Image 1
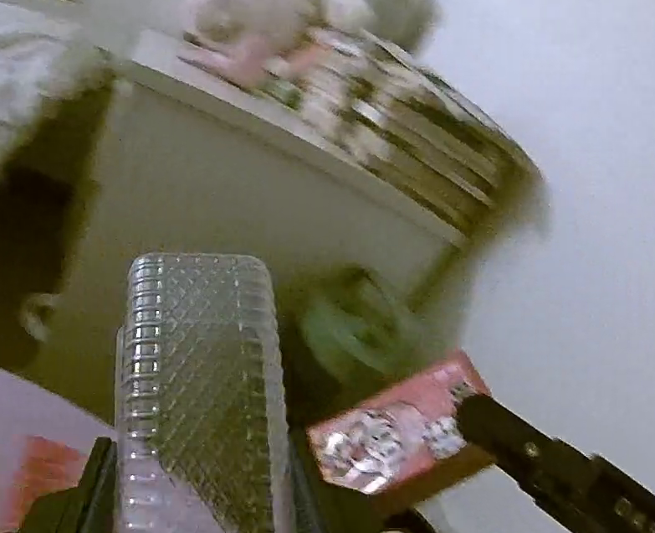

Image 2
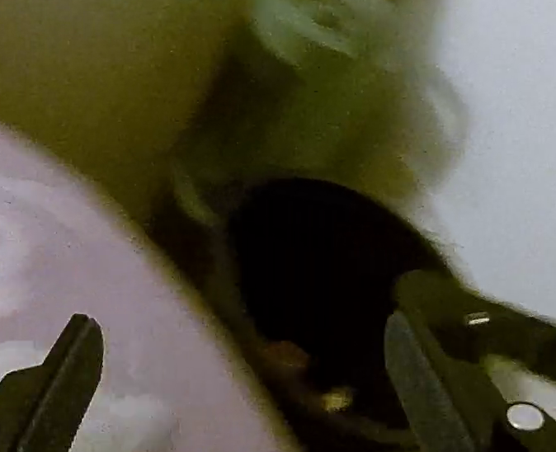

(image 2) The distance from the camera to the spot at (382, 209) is 514 mm.
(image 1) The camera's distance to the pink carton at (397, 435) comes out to 232 mm.
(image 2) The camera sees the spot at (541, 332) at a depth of 160 mm.
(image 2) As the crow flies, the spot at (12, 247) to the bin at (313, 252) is 374 mm.
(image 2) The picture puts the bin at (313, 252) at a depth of 548 mm.
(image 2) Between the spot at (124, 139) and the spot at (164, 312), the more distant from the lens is the spot at (124, 139).
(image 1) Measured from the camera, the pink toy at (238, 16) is 1598 mm away.
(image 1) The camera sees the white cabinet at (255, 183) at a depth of 723 mm.
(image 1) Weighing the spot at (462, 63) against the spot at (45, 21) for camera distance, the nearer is the spot at (462, 63).
